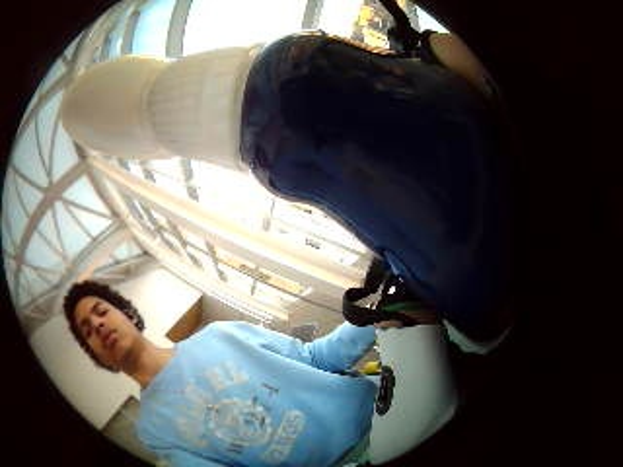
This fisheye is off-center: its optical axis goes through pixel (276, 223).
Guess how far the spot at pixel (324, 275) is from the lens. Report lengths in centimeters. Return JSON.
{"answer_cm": 137.0}
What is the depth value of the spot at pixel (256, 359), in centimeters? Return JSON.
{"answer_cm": 24.0}
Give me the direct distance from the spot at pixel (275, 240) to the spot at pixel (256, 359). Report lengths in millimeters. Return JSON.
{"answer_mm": 1277}
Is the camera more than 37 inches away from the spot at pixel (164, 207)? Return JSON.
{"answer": true}
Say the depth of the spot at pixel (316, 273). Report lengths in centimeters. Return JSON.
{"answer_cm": 137.0}
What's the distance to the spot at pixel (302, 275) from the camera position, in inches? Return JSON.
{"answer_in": 53.4}
